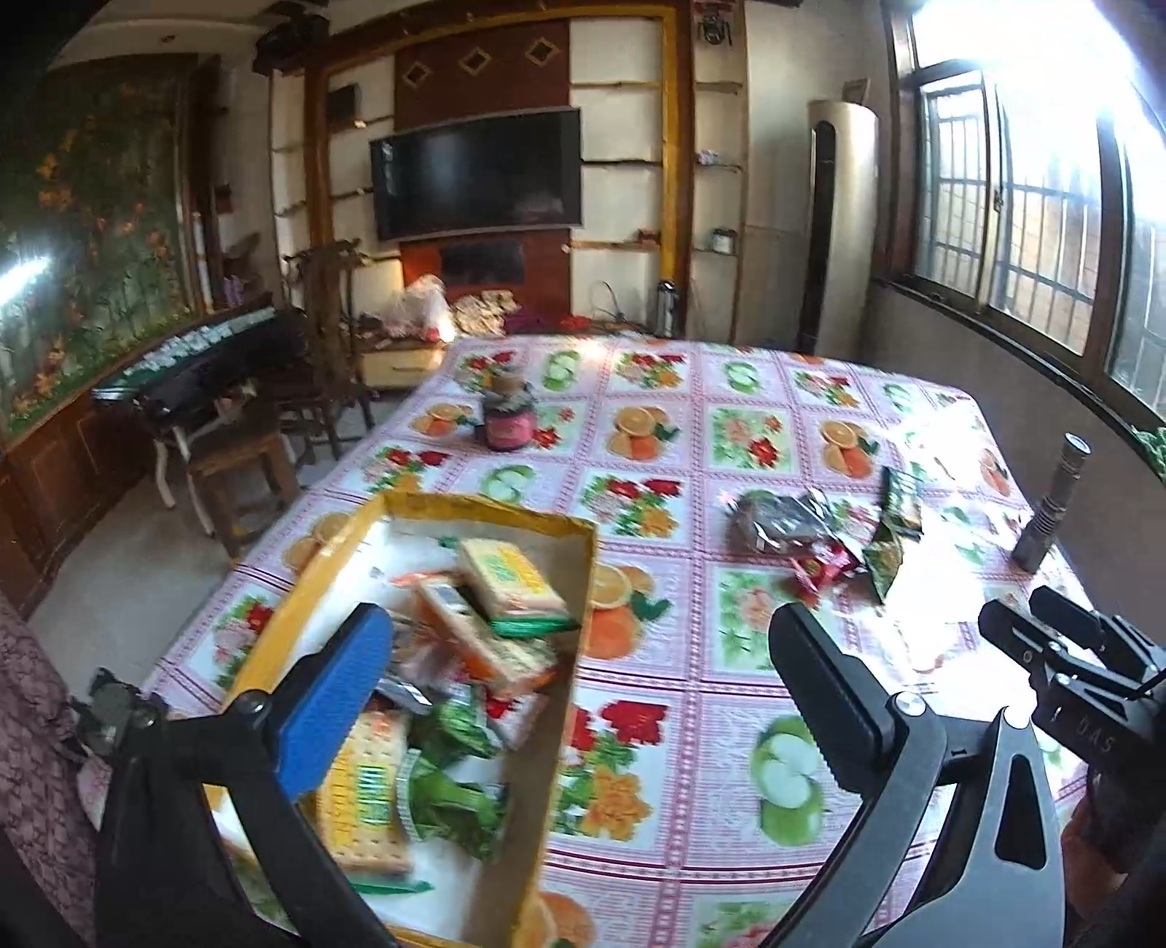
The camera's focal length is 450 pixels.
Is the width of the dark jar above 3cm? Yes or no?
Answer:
yes
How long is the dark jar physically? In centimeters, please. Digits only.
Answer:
8.9
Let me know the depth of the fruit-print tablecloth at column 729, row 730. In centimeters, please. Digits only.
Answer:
22.3
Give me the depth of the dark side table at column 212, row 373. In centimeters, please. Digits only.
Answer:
117.2
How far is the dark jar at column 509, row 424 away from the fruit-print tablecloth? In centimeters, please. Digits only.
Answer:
35.6
